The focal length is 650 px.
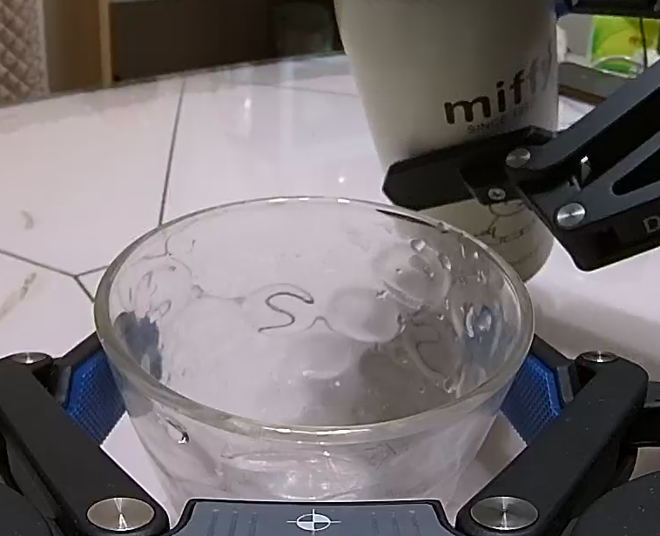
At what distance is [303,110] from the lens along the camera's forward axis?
21.82 inches

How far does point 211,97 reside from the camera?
1.922ft

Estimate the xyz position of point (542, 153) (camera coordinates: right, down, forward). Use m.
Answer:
(0.056, -0.029, 0.163)

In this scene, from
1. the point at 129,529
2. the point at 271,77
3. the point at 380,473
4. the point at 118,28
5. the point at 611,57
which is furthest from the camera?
the point at 118,28

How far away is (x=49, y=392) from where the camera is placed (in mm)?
91

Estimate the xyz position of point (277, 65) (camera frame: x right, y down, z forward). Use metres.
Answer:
(-0.059, -0.226, 0.706)

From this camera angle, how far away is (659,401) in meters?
0.09

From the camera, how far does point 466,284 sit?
125 mm

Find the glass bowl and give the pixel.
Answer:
(311,334)

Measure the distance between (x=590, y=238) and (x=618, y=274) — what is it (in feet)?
0.64

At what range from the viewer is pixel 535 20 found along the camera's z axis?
0.16 meters

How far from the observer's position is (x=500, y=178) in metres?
0.18

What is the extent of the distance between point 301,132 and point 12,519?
0.46m

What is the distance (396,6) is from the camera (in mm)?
152

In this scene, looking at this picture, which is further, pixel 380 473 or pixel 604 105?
pixel 604 105

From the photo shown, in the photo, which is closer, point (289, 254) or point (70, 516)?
point (70, 516)

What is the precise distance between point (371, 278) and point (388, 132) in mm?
70

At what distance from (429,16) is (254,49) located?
1416 mm
